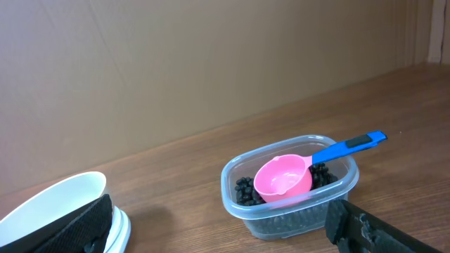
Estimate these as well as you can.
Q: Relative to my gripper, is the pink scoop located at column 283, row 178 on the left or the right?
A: Right.
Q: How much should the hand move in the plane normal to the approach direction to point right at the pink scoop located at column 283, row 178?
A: Right: 8.1 cm, down: 12.2 cm.
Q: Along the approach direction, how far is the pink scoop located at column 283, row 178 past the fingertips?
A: 17.9 cm.
